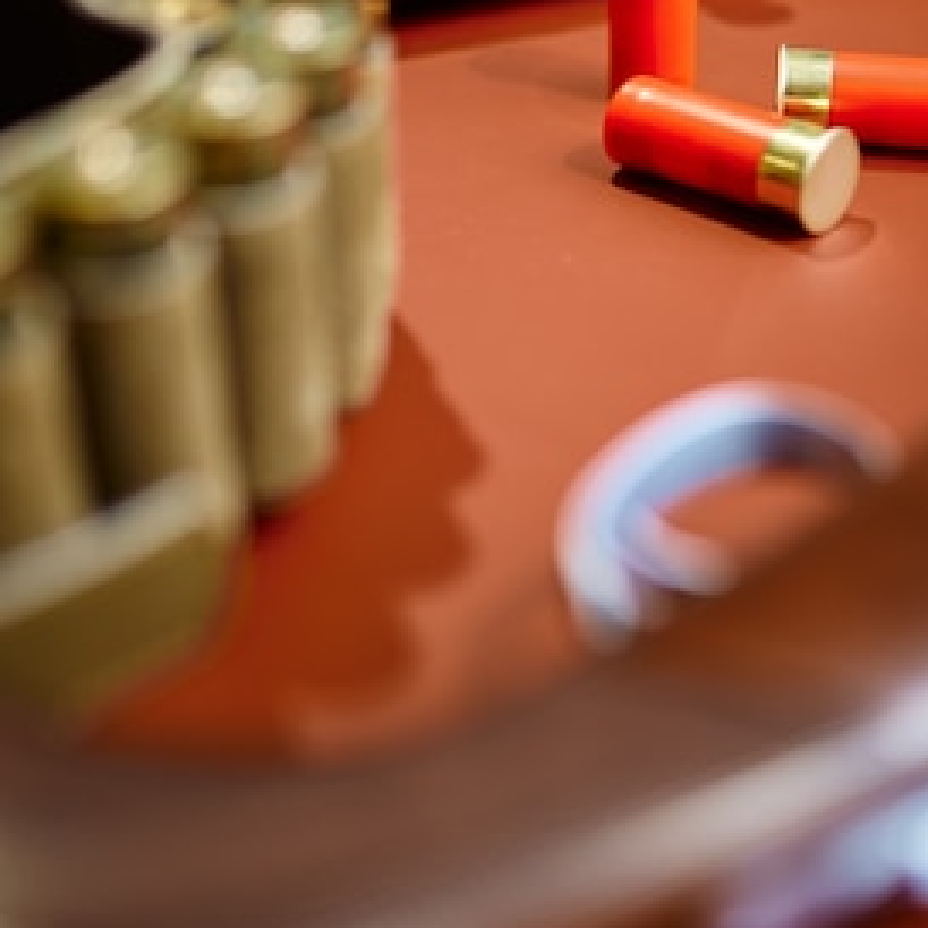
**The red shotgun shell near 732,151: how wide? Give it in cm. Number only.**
1.8

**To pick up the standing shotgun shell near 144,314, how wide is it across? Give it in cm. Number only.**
2.2

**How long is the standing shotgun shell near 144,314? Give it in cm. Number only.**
6.2

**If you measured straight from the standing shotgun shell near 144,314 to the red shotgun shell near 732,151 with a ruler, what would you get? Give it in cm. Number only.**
17.0

